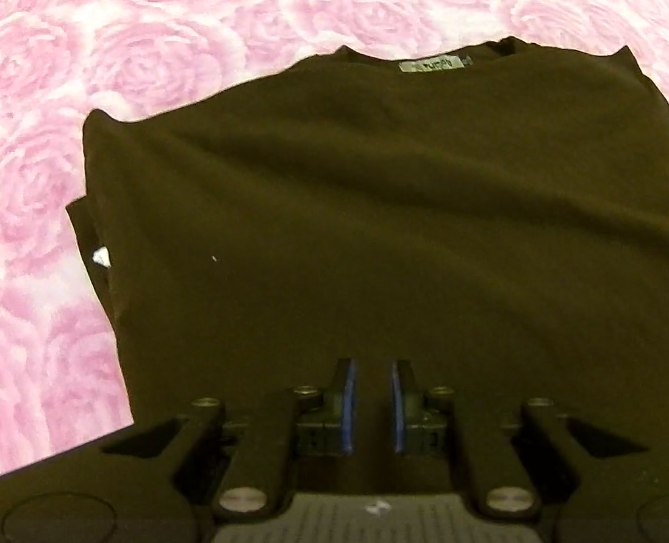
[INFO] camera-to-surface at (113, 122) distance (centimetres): 25.8
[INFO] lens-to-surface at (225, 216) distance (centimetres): 23.5
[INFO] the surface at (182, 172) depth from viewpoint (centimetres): 24.5
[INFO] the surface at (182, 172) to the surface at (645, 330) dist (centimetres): 29.7
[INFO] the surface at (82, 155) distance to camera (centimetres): 27.1
